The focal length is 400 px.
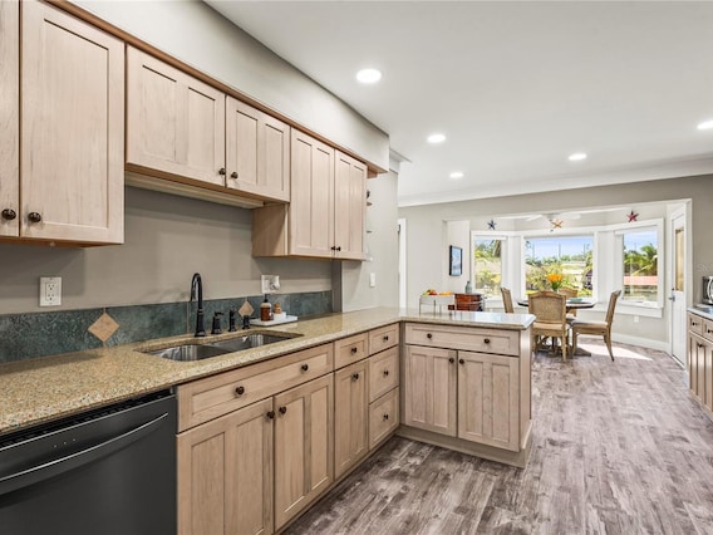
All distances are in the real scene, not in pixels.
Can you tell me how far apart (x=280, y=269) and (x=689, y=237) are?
15.8 feet

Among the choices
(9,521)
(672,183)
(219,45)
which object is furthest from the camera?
(672,183)

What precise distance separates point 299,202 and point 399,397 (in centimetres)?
164

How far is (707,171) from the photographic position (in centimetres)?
463

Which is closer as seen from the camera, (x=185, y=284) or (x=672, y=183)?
(x=185, y=284)

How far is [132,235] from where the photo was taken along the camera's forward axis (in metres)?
1.90

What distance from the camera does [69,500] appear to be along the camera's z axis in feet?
3.50

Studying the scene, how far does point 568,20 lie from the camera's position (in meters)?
2.09

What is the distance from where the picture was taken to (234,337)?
7.10 ft

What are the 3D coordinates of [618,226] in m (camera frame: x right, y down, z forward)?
(4.72, -0.74, 7.37)

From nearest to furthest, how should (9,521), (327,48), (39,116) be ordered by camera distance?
(9,521) < (39,116) < (327,48)

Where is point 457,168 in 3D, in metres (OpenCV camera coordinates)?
(1.24, -1.21, 4.94)

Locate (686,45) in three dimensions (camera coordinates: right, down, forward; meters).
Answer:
(1.87, -1.26, 2.33)

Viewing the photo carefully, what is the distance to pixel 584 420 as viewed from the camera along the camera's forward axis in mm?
3497

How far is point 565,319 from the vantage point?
576cm

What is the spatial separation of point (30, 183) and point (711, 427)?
472cm

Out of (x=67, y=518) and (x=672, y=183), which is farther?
(x=672, y=183)

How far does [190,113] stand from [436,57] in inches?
58.4

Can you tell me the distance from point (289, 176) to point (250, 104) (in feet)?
1.52

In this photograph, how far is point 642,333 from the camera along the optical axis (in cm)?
685

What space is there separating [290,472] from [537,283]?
7.69 m

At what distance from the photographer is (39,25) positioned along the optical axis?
4.18ft
